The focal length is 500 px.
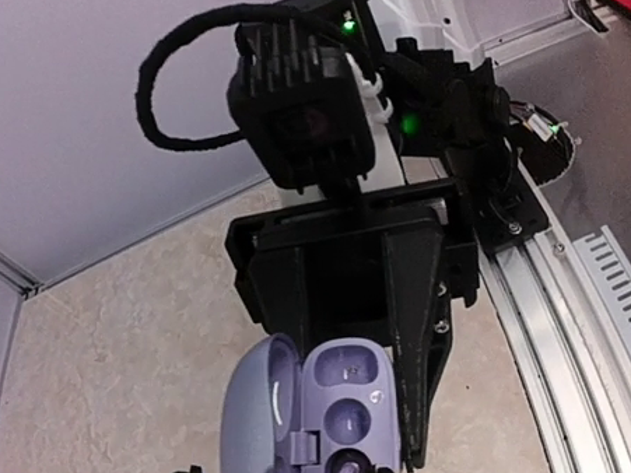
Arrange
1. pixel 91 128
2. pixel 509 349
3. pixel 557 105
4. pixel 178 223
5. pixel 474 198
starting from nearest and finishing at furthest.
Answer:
pixel 509 349 < pixel 474 198 < pixel 557 105 < pixel 91 128 < pixel 178 223

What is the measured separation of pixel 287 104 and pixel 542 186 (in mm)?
404

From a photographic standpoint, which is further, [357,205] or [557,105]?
[557,105]

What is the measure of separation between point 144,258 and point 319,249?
54.1 centimetres

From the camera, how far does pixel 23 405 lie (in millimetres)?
599

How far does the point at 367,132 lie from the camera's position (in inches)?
5.86

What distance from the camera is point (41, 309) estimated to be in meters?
0.72

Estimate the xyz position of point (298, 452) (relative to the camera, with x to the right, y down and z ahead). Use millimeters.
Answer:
(-4, 58, 125)

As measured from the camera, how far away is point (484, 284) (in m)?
0.43

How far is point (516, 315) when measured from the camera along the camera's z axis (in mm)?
402

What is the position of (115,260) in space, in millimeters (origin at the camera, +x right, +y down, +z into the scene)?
(-298, 36, 696)

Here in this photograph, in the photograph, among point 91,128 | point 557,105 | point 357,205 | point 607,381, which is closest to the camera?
point 357,205

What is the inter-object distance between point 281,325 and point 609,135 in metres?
0.45

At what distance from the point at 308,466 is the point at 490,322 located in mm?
321

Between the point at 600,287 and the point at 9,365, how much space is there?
80.5cm

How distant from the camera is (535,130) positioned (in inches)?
19.63

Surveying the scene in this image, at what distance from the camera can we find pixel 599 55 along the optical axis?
520mm

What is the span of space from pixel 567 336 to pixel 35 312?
0.75 m

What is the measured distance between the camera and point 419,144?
301mm

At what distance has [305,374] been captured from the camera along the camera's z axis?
13.7 cm

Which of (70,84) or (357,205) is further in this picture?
(70,84)

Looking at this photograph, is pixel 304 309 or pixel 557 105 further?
pixel 557 105

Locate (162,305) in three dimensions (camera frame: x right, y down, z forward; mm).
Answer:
(-190, 87, 594)
